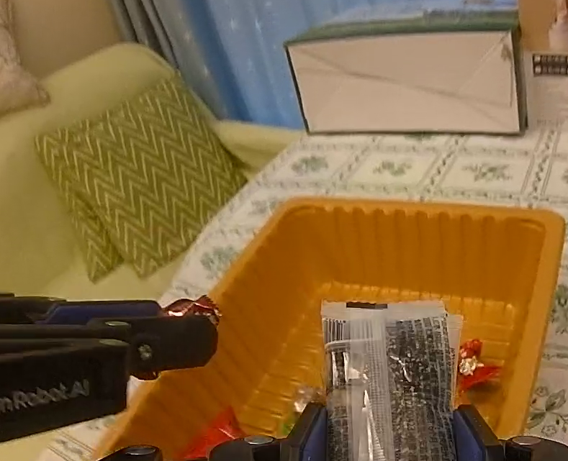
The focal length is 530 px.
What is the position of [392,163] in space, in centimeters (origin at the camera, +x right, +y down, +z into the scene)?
(11.4, -7.2, 56.7)

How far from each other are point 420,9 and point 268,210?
1.079 ft

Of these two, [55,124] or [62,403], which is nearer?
[62,403]

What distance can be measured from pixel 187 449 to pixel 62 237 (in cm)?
110.3

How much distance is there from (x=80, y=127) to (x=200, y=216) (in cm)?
37.1

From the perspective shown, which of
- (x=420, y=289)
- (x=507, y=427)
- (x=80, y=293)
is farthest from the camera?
(x=80, y=293)

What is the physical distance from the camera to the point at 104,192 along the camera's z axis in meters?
1.190

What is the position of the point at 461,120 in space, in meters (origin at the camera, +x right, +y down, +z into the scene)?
(0.193, -0.126, 0.572)

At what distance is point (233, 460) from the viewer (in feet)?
0.288

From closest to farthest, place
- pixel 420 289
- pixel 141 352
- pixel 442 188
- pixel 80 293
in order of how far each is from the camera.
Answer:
pixel 141 352, pixel 420 289, pixel 442 188, pixel 80 293

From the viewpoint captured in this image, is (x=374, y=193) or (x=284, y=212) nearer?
(x=284, y=212)

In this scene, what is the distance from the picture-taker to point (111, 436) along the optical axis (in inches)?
10.96

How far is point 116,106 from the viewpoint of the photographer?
1.279 meters

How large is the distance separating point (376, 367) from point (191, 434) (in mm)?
210

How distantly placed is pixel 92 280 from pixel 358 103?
34.21 inches

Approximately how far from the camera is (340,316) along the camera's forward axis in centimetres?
15.9

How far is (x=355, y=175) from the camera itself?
22.37 inches

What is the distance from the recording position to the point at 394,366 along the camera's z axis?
0.468 ft

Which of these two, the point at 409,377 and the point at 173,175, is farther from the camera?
the point at 173,175

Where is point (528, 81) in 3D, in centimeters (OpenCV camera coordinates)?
(25.6, -16.8, 52.6)

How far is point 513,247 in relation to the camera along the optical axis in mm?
338

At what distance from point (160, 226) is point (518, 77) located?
35.08 inches

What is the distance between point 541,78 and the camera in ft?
1.693
